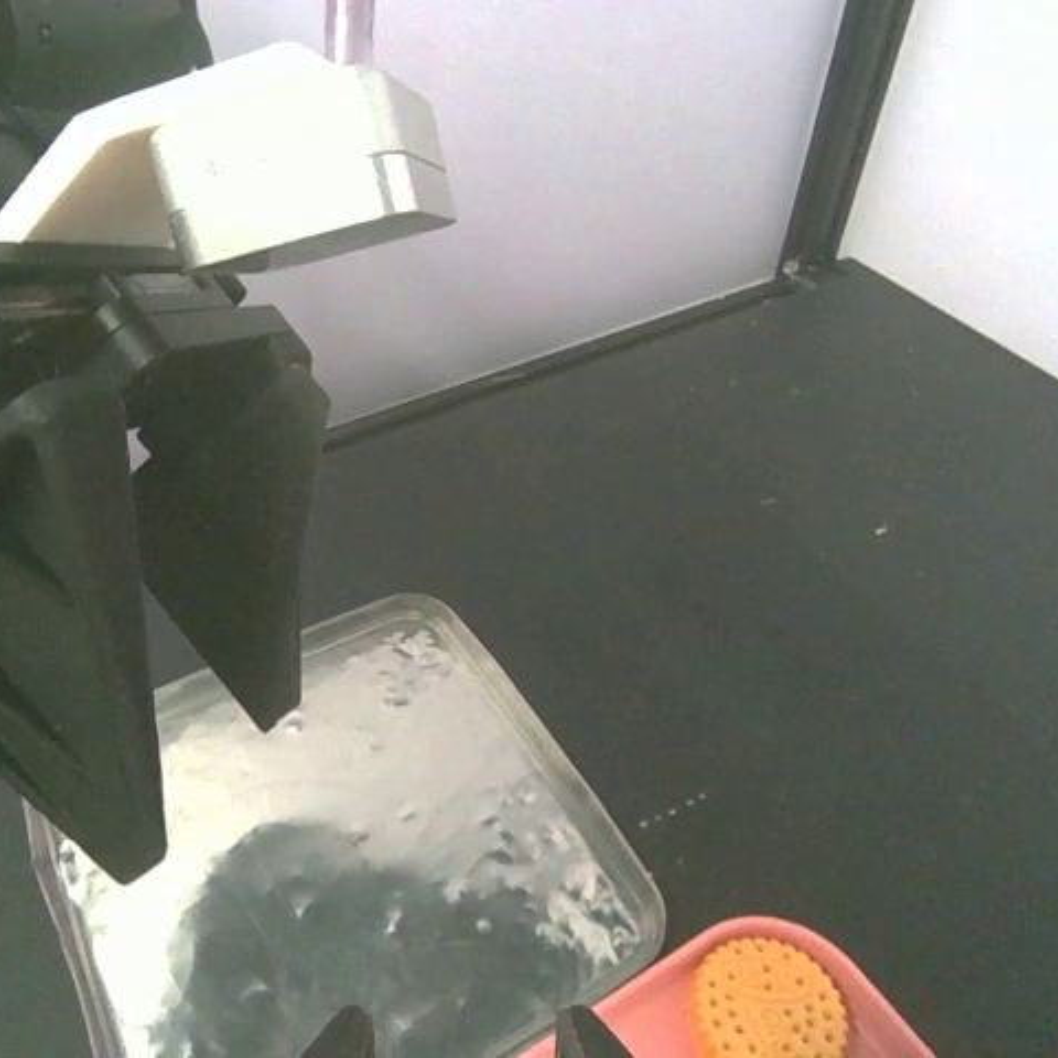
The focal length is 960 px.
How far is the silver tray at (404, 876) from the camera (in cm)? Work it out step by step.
Real size ≈ 18.8 cm
Edge pixels: (72, 973), (577, 774)
Apparent size = √((577 − 72)² + (973 − 774)²) = 543 px
Distance from the camera = focal length × real size / apparent size = 960 × 18.8 / 543 = 33.2 cm
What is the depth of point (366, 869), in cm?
34.0
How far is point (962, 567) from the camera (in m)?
0.451
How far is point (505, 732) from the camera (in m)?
0.381
